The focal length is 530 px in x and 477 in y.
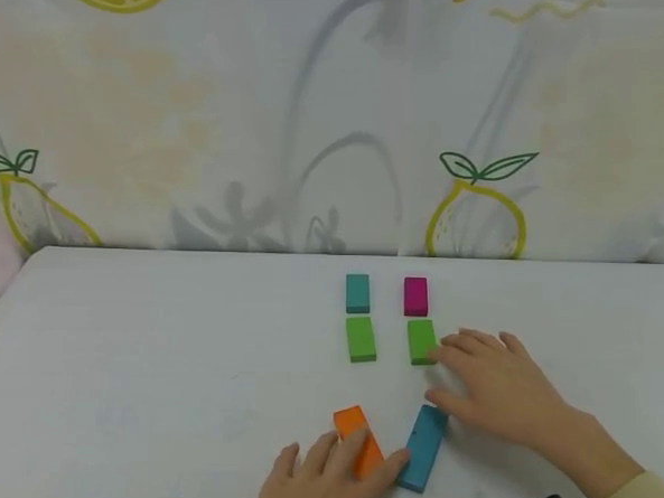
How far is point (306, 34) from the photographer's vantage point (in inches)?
20.79

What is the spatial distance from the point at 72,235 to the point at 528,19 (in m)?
0.63

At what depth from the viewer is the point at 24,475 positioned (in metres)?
0.50

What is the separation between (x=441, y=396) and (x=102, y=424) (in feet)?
1.07

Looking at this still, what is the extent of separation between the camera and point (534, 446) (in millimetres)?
390

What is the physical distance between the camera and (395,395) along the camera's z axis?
0.54 metres

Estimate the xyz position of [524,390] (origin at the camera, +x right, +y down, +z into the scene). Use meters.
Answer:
(0.161, 0.131, 0.418)

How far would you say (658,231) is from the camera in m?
0.64

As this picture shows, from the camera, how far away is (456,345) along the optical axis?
504mm

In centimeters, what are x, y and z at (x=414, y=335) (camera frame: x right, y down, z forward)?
(9.5, 10.9, 58.2)

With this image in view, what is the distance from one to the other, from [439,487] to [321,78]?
18.06 inches

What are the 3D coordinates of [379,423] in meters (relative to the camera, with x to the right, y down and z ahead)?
(0.047, 0.190, 0.505)

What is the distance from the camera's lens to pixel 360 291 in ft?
2.11

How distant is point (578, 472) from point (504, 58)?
1.424 ft

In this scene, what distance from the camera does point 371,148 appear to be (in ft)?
2.02

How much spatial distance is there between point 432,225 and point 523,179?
0.430ft

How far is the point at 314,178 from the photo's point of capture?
0.65m

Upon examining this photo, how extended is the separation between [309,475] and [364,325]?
0.724 feet
